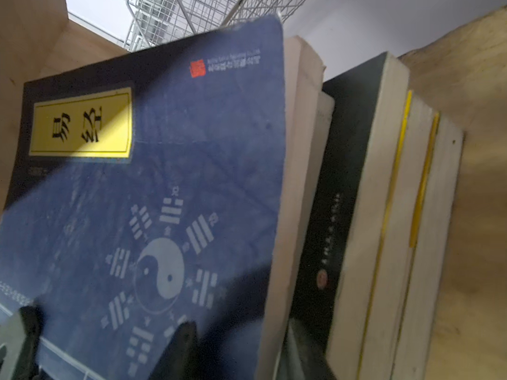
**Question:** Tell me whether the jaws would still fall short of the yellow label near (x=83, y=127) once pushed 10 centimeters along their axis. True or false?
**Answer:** False.

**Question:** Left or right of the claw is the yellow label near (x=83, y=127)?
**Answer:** left

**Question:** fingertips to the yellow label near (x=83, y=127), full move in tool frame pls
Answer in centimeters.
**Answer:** left by 7.0, up by 3.6, forward by 7.2

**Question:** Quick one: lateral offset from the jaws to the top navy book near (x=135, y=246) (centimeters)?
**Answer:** left by 3.6

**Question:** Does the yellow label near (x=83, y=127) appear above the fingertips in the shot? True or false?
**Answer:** True.

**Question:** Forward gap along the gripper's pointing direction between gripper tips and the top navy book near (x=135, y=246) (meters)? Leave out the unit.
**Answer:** 0.024

